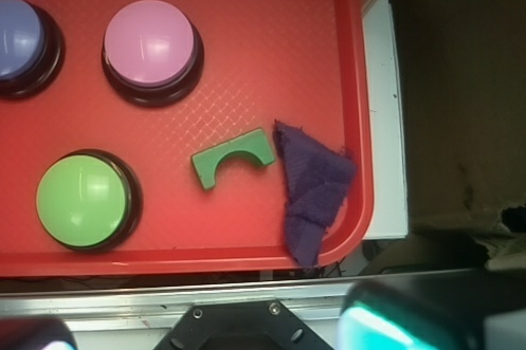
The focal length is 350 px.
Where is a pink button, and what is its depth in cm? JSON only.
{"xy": [148, 35], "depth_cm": 26.8}
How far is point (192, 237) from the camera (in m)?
0.298
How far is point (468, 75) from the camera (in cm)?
28.8
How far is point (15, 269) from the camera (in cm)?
28.1
